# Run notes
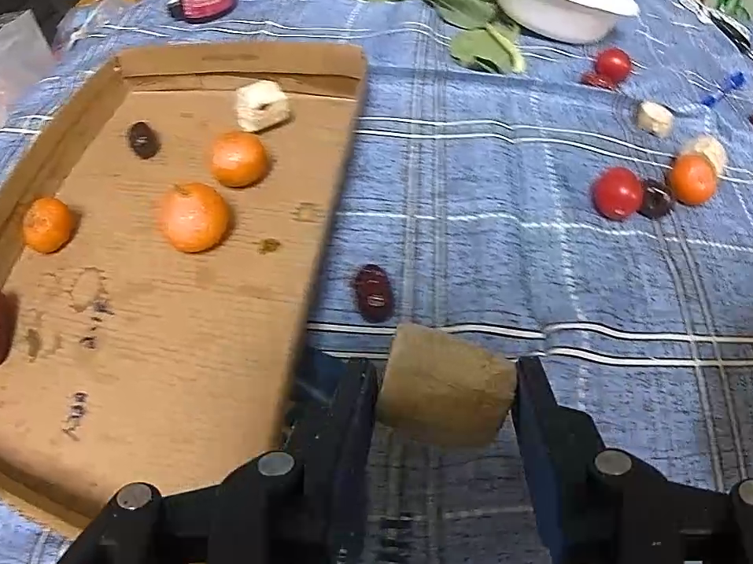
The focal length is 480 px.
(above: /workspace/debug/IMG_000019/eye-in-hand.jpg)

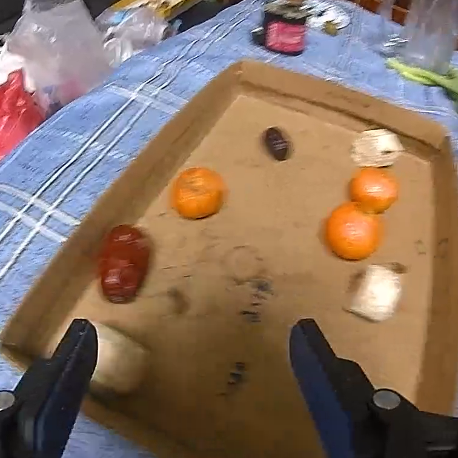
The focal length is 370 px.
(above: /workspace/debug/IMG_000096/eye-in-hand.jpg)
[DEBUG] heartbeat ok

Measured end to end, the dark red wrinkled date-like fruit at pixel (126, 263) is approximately 0.04 m.
